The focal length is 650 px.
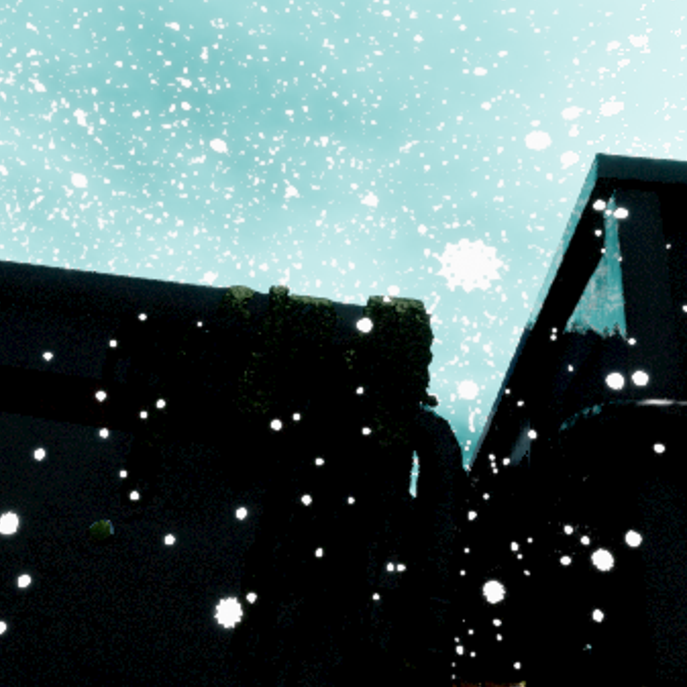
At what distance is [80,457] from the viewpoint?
1339 cm

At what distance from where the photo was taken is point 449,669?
42.0 feet

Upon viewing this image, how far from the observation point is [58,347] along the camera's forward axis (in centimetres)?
1445

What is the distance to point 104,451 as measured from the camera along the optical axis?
1343cm

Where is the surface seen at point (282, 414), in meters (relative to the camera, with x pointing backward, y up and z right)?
(-13.59, -1.37, -1.28)

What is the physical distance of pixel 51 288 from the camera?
1487 cm

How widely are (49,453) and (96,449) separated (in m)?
0.95

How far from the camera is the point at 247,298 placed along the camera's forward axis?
14484mm

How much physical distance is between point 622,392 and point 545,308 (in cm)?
758

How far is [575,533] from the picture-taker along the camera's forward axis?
18671mm

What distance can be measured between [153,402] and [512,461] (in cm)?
2052

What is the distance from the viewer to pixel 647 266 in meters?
14.5

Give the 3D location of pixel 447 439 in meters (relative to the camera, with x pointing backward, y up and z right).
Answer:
(-14.38, -1.94, 2.17)

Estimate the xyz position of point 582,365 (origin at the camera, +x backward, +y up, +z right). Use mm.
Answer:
(-19367, -530, 6858)

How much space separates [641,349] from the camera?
13.7 meters
